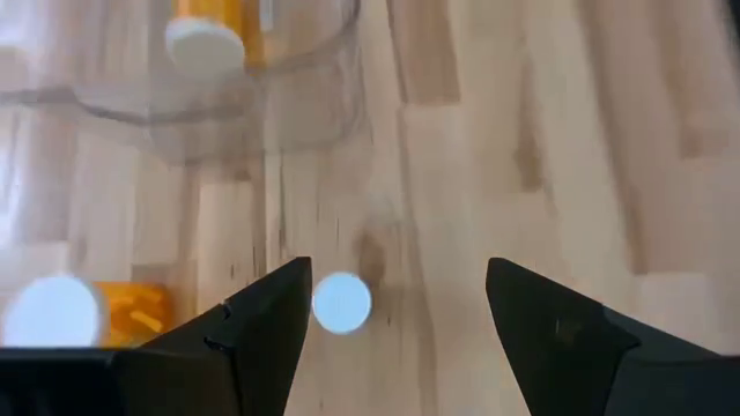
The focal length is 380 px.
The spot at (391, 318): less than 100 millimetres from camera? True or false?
False
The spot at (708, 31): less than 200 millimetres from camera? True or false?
False
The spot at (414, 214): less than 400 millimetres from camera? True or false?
True
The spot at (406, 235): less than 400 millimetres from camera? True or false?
True
